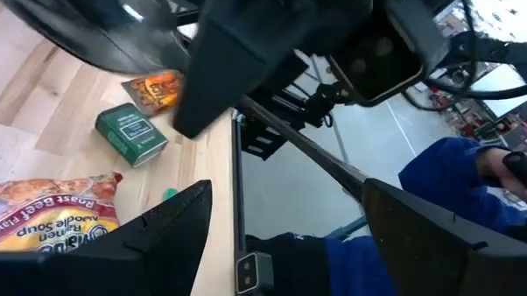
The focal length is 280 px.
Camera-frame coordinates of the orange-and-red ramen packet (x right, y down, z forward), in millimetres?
(-210, 68, 265)
